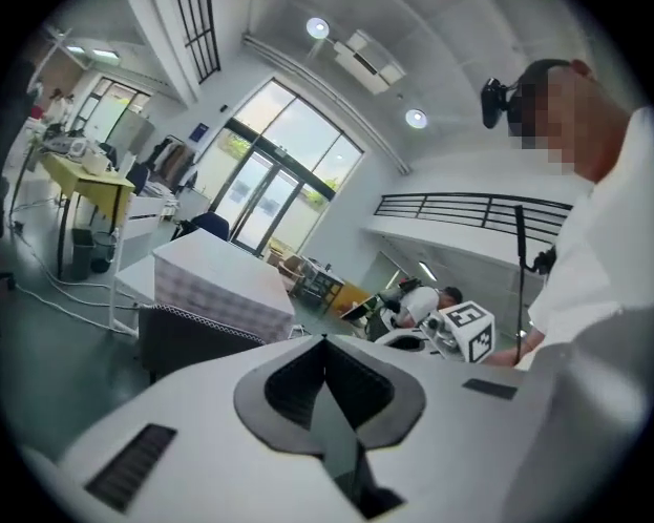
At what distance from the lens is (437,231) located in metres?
2.76

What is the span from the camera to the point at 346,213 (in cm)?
449.1

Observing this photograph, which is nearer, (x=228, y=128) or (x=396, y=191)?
(x=228, y=128)

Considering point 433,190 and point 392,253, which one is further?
point 392,253

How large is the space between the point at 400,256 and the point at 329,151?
4.30 m

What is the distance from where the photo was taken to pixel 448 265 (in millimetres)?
3543

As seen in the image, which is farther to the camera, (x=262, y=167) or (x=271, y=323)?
(x=262, y=167)

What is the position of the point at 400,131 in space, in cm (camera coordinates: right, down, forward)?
(239.0, -418.4, 400.8)

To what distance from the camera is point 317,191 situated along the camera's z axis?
420.0 cm

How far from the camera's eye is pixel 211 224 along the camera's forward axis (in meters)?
1.43

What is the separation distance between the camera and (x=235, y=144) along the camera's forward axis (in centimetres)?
307.2

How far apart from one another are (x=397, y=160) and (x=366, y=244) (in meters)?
2.82

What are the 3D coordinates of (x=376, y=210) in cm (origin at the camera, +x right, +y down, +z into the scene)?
(156.9, -161.8, 479.2)

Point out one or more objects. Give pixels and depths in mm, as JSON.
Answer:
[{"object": "chair", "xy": [189, 343], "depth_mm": 275}]

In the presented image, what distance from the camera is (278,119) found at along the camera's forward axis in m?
3.20

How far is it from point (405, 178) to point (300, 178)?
321.5cm

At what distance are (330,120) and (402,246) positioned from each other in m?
4.33

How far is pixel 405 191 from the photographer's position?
4.12 metres
